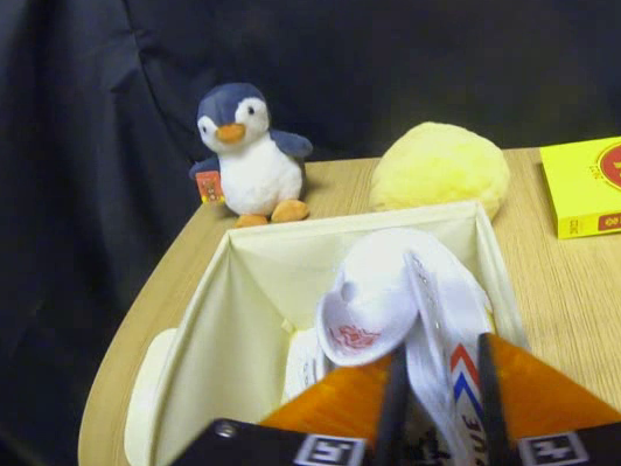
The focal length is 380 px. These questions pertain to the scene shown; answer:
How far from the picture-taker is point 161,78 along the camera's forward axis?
78.6 cm

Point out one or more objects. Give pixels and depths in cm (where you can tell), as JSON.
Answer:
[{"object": "open cream storage box", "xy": [230, 310], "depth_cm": 27.7}, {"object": "yellow fluffy ball", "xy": [441, 167], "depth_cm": 38.0}, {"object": "plush penguin", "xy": [250, 155], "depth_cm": 51.5}, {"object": "white shoe", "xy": [399, 299]}]

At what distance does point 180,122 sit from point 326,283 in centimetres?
73.2

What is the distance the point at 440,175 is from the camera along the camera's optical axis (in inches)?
14.98

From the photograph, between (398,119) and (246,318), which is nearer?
(246,318)

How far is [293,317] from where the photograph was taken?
0.34 m

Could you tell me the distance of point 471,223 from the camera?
230 mm

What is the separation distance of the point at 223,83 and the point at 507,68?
1.934 feet

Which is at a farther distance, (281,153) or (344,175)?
(344,175)

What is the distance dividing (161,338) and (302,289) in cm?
24.4

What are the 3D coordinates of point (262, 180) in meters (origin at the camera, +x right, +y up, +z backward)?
(-0.070, 0.081, -0.531)

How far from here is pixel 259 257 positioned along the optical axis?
0.29m

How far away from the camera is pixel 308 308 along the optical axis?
12.68 inches

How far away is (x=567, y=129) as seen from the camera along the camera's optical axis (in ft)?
1.79

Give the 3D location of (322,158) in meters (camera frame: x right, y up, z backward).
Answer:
(0.023, 0.182, -0.815)

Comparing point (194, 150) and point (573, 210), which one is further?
point (194, 150)

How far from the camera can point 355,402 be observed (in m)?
0.10

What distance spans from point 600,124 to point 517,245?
383mm
